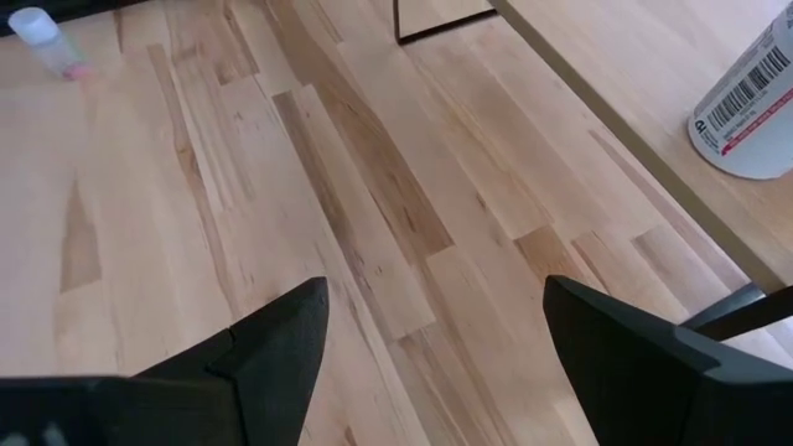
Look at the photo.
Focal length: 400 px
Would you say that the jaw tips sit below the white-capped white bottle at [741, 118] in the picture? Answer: yes
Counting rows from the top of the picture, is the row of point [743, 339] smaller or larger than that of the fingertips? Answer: larger
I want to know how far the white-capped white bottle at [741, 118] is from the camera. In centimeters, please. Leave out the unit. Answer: 17.1
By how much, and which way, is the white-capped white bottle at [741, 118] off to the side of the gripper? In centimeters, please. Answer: right: 13.5
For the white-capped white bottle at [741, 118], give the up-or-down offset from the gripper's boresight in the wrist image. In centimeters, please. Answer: up: 3.8
